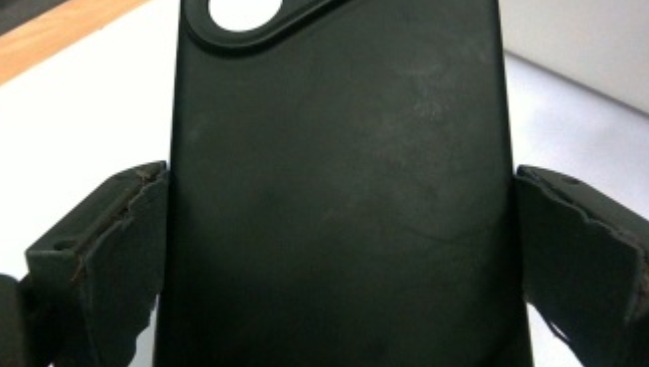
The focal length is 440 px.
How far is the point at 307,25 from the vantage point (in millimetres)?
92

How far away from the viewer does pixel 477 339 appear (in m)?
0.084

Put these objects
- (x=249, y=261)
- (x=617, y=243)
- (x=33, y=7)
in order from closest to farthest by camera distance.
(x=617, y=243) → (x=249, y=261) → (x=33, y=7)

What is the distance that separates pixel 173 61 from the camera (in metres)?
0.301

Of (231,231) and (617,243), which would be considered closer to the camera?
(617,243)

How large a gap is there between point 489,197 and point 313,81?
0.042 metres

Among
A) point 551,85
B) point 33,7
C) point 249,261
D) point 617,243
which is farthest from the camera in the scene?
point 33,7

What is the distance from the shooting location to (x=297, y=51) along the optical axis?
0.090m

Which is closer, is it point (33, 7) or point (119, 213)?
point (119, 213)

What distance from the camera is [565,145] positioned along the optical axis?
252mm

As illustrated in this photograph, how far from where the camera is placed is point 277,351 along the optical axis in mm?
81

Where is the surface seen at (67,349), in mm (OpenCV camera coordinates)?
(-39, 25, 63)

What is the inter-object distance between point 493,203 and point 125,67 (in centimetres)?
28.9

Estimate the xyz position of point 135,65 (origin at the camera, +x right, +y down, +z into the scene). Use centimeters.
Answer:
(-13.5, -8.4, 30.0)

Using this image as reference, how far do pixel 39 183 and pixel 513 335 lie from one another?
0.261 metres

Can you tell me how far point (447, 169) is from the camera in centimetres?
8.8

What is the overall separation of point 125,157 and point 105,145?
0.059ft

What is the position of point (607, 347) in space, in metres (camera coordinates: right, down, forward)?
(0.041, 0.024, 0.066)

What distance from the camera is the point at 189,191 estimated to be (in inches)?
3.41

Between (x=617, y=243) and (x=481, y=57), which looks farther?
(x=481, y=57)

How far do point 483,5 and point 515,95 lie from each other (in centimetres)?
19.8

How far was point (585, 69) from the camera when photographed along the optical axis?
0.861 ft
